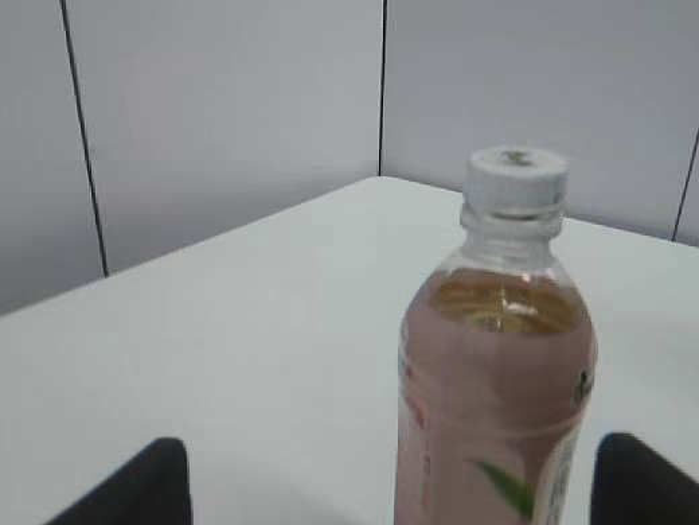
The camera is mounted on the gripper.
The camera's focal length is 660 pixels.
Operator: From what the wrist cam shows, up or down to be dead-on the white cap?
Robot: up
Operator: would 38 millimeters of forward travel leave the gripper short of the bottle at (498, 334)
Robot: yes
Operator: What lateral offset separates the white cap from the gripper's fingertips? No need to be exact.
Robot: 35 millimeters right
Operator: am I lined up on the bottle to within 20 millimeters
Robot: no
Operator: In this picture, how far from the camera is the white cap? No need to be exact.
Robot: about 183 millimeters
